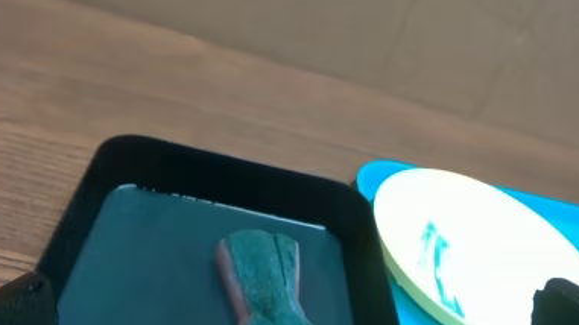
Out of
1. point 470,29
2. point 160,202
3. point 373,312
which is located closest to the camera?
point 373,312

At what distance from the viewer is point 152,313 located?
0.275 metres

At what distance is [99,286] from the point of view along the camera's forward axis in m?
0.277

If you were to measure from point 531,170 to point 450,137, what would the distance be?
10.0 cm

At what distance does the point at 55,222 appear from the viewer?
308 millimetres

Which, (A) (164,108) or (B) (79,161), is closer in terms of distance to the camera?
(B) (79,161)

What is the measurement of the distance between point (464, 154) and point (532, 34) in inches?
7.24

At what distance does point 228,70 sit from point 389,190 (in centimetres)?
23.8

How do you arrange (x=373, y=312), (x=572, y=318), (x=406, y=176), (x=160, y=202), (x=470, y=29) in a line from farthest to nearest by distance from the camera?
(x=470, y=29)
(x=406, y=176)
(x=160, y=202)
(x=373, y=312)
(x=572, y=318)

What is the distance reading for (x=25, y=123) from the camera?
0.371m

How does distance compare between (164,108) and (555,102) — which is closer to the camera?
(164,108)

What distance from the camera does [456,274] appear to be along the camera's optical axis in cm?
37.5

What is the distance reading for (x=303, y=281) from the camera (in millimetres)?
324

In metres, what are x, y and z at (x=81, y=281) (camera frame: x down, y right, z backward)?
(0.065, -0.114, -0.276)

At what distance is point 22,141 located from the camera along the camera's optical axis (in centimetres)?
35.6

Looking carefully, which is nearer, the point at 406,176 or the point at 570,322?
the point at 570,322

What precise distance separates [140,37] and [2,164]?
25.6 centimetres

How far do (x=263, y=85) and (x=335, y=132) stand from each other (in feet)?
0.324

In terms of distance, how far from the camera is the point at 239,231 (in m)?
0.316

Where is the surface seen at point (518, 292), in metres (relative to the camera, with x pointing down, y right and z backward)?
(0.099, 0.175, -0.381)

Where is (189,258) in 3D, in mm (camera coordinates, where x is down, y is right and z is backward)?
(59, -62, -312)

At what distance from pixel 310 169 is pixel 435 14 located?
28.1 cm

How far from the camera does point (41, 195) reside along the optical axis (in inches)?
12.65
